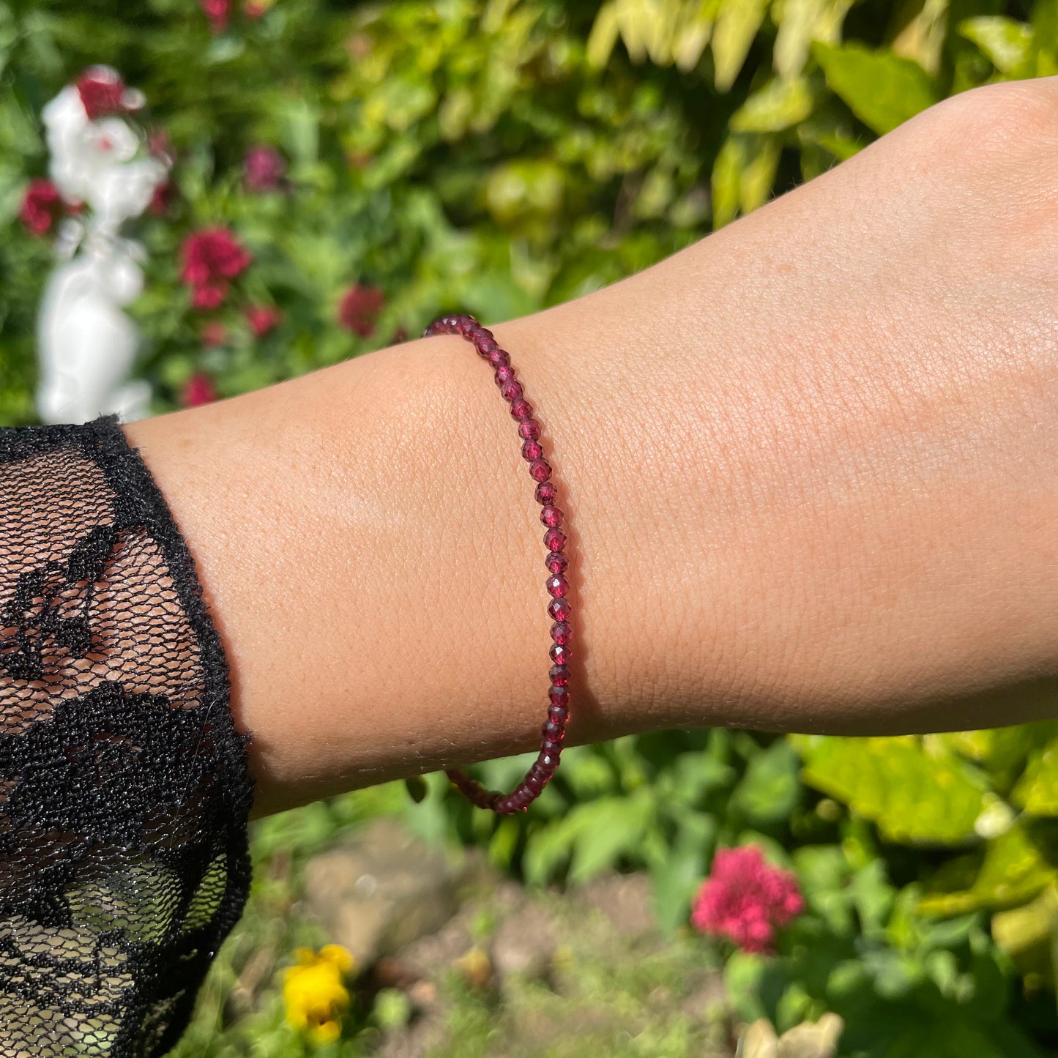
Could you tell me the width of the green leaf seen at x=899, y=786 (millimetres)? Just the number.
47

Let's figure out how wide the pink flower cluster seen at x=746, y=899 is. I need it in millimetres. Just the number.
54

Report the longest visible dimension of the yellow flower seen at x=318, y=991. I need it in millimetres. Just the number.
51

How far into the scene is the green leaf seen at x=899, y=786, counting from the camera (millimetres)? Just the number.
693

